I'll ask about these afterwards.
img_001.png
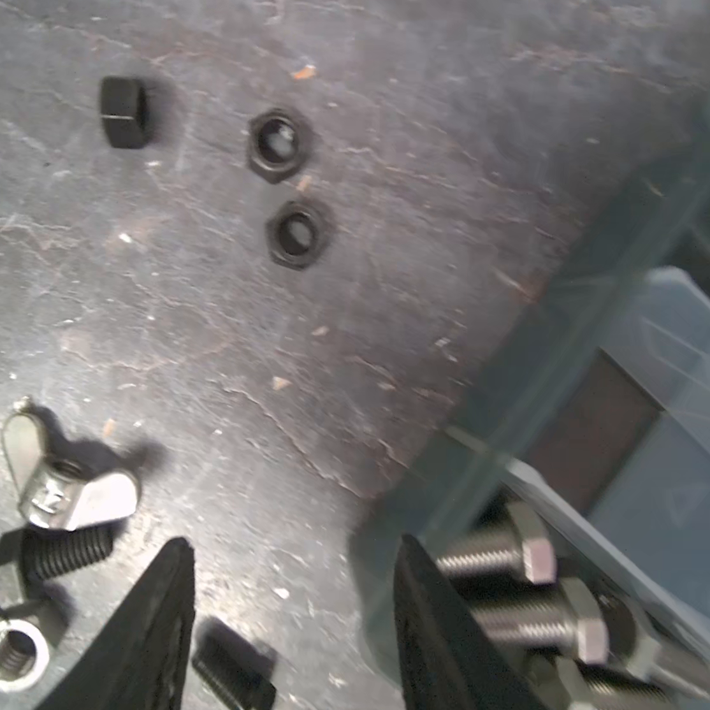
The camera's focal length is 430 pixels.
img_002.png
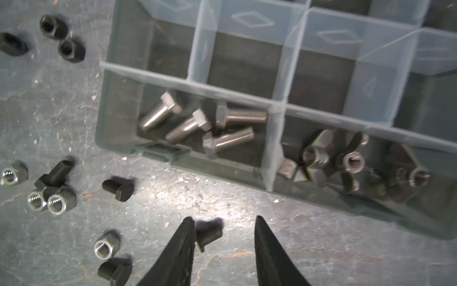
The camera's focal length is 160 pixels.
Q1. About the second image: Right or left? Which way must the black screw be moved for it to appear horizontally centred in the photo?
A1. right

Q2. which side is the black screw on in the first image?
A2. left

